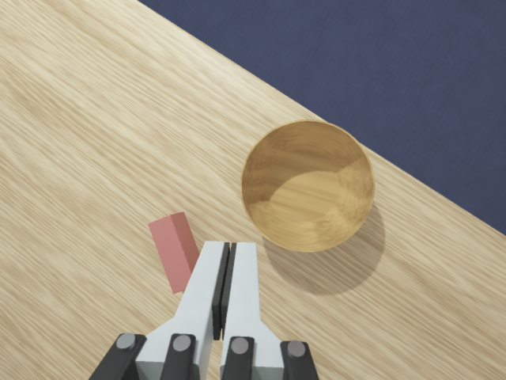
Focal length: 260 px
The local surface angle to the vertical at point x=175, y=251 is 90 degrees.
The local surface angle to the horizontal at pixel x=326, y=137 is 68 degrees.
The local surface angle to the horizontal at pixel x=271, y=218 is 59 degrees.
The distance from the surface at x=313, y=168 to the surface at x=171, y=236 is 12 cm.
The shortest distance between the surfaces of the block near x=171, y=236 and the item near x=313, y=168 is 6 cm.
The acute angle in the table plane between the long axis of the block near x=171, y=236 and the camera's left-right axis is 69 degrees.
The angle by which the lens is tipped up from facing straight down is 8 degrees.
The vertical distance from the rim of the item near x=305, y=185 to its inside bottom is 3 cm.
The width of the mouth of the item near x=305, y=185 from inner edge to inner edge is 8 cm.
